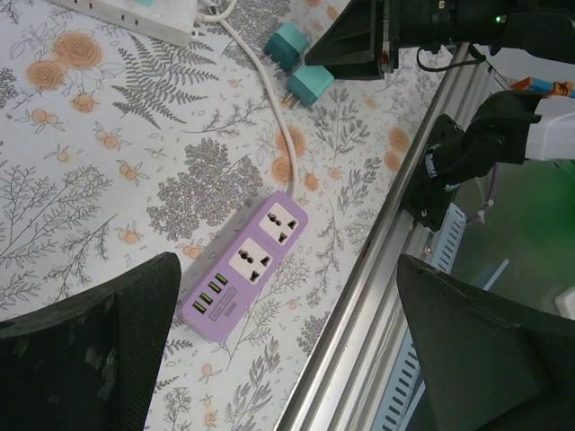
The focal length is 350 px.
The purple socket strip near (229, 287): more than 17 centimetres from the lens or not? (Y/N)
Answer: Y
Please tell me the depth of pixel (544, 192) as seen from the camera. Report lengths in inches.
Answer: 26 inches
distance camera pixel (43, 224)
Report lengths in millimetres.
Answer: 295 millimetres
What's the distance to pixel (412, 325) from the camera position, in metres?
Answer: 0.13 metres
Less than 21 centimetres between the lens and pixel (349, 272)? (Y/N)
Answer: N
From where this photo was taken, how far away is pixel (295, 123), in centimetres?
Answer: 44 centimetres
